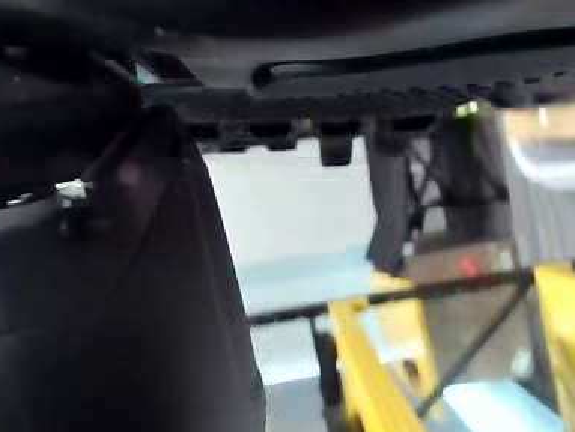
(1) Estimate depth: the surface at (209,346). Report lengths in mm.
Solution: ~68 mm.
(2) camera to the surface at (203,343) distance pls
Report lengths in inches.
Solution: ~2.6 in.
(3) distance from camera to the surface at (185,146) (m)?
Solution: ~0.066 m.
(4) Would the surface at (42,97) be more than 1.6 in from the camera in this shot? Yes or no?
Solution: Yes.
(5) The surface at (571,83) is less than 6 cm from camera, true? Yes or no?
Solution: No.
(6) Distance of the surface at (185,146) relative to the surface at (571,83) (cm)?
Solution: ~7.1 cm.
